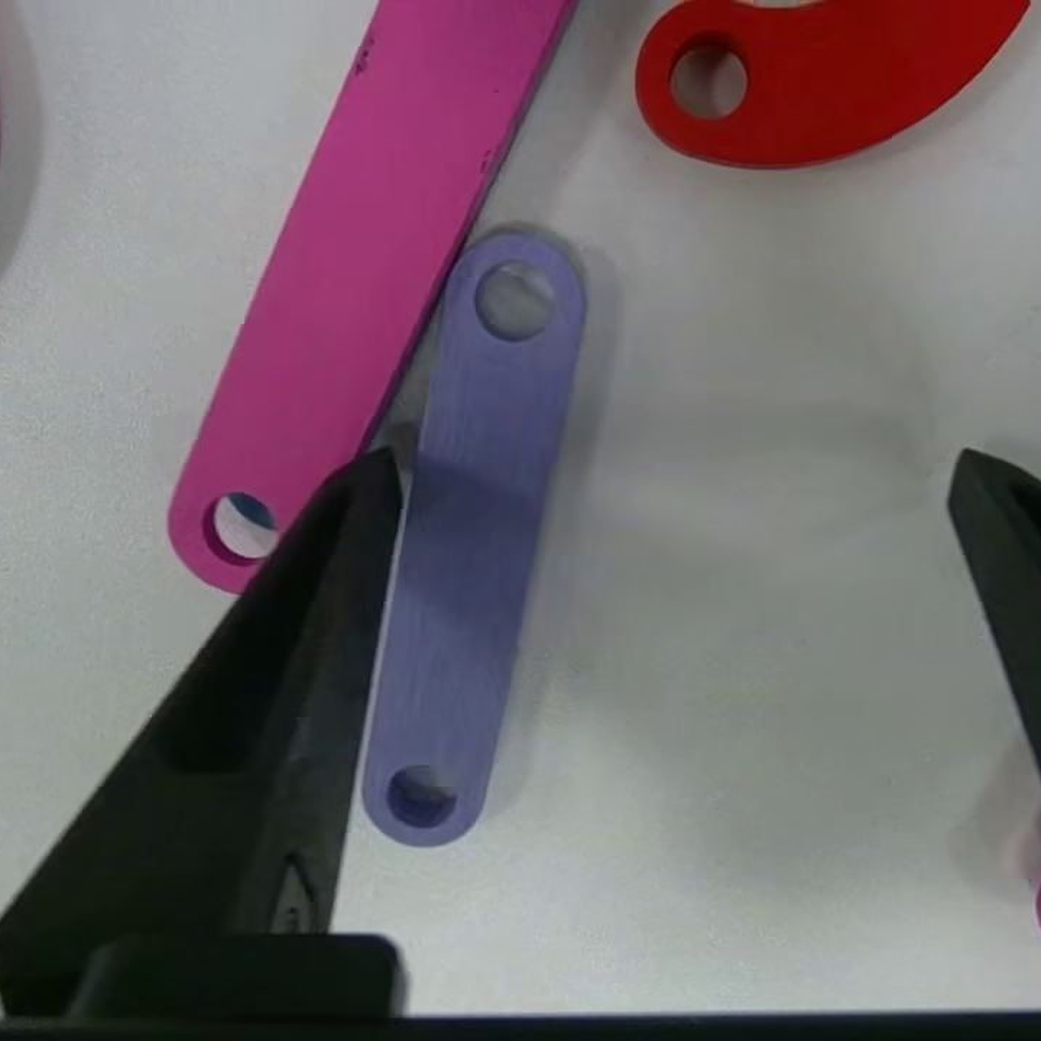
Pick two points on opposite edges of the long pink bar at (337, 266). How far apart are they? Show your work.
Physical span ≈ 2.0 cm
Endpoints: (279, 240), (429, 309)
Apparent span = √((429 − 279)² + (309 − 240)²) = 165 px
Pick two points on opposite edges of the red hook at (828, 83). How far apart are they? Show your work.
Physical span ≈ 4.0 cm
Endpoints: (636, 83), (965, 83)
Apparent span = 965 − 636 = 329 px
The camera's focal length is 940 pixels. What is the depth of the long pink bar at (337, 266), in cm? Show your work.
Distance from the camera = focal length × physical span / apparent span = 940 × 2.0 / 165 = 11.4 cm
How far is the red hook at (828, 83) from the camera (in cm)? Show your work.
Distance from the camera = focal length × physical span / apparent span = 940 × 4.0 / 329 = 11.4 cm
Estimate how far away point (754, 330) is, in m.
0.13
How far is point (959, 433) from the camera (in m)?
0.13
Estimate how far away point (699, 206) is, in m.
0.12
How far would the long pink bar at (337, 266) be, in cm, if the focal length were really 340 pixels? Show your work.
Distance from the camera = focal length × physical span / apparent span = 340 × 2.0 / 165 = 4.1 cm
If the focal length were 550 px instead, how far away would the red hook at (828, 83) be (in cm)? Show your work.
Distance from the camera = focal length × physical span / apparent span = 550 × 4.0 / 329 = 6.7 cm
